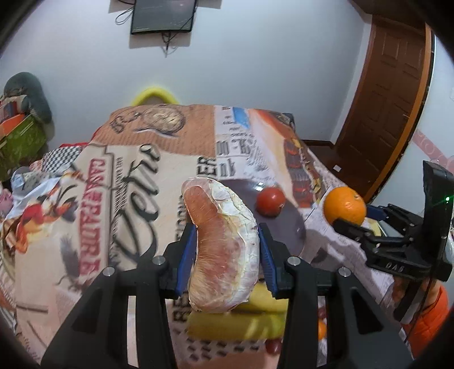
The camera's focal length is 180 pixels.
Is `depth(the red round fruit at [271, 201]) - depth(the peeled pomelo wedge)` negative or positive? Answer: Positive
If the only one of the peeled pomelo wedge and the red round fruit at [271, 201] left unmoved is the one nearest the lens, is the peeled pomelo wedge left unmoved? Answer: Yes
